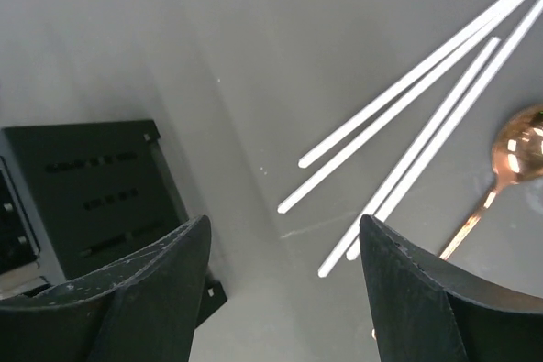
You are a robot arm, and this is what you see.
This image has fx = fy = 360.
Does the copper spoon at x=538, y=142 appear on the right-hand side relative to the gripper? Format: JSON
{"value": true}
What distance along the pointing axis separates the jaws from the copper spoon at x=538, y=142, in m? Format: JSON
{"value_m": 0.063}
